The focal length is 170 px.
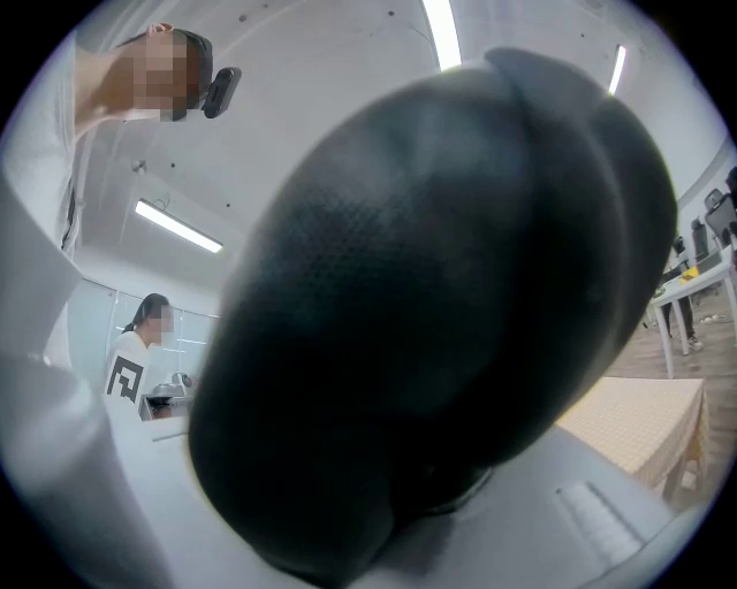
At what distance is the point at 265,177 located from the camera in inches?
74.16

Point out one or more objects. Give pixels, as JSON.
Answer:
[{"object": "black garment", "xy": [438, 310]}]

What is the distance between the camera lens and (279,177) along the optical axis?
6.415ft

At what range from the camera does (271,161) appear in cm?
171.5

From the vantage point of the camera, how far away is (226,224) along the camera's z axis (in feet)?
7.410

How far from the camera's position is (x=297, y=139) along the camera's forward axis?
62.42 inches
